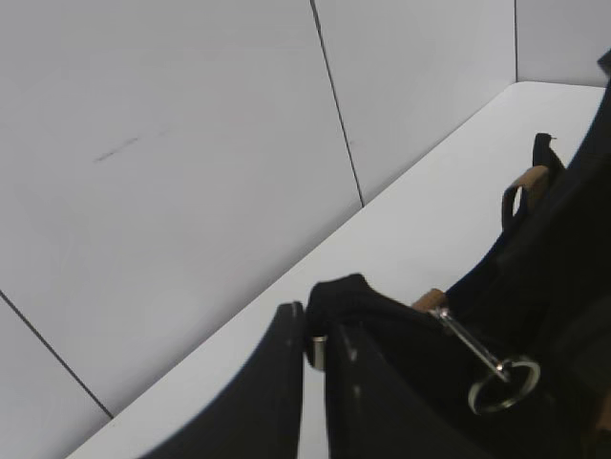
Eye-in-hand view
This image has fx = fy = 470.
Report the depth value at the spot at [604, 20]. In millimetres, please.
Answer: 712
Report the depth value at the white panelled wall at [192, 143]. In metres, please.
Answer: 0.49
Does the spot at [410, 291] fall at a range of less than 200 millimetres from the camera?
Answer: no
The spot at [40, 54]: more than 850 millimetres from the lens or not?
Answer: no
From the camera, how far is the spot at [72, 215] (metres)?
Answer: 0.43
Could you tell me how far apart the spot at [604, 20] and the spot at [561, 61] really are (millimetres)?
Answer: 91
